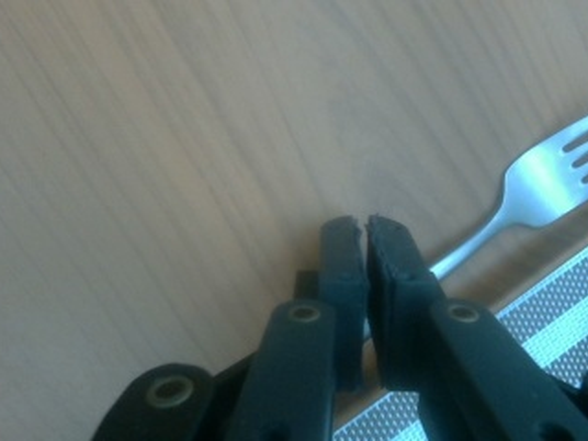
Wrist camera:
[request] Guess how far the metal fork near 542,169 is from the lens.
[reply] 123 millimeters
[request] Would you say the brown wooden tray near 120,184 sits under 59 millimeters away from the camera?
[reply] No
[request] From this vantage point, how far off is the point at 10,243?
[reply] 111 millimeters
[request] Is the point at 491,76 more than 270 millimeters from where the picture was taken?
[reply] No
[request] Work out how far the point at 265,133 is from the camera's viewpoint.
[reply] 117 millimeters
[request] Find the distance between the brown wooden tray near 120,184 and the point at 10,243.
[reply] 32 millimeters
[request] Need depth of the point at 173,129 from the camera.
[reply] 114 millimeters
